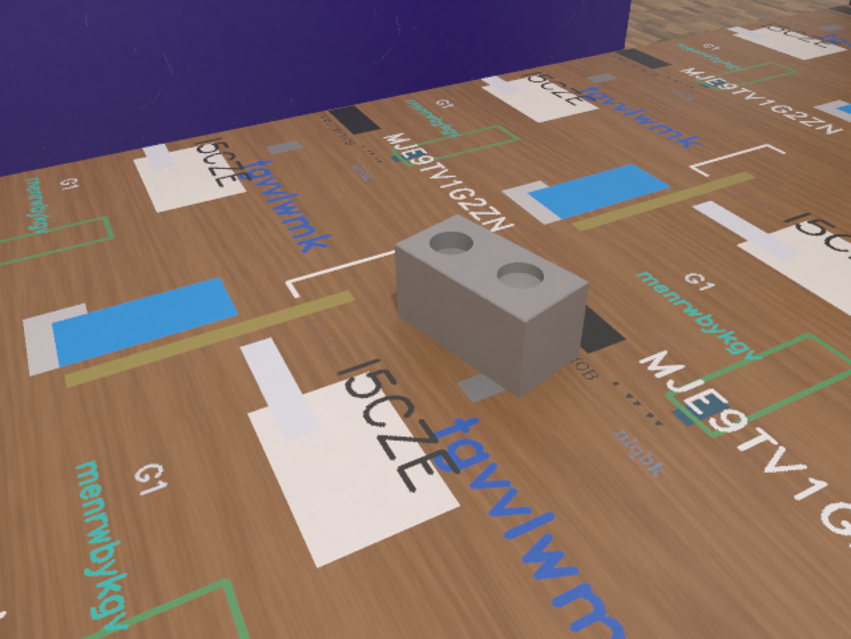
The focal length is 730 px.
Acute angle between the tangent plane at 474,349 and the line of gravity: 0 deg
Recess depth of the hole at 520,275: 0.004m
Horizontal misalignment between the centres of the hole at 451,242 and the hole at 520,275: 0.031m
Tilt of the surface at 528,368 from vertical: 0 deg
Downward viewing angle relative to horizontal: 38 deg
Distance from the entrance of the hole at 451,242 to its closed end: 0.007m
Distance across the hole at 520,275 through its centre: 0.016m
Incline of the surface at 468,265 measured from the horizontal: 0 deg
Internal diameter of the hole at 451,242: 0.016m
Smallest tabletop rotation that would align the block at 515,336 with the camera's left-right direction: 48 deg
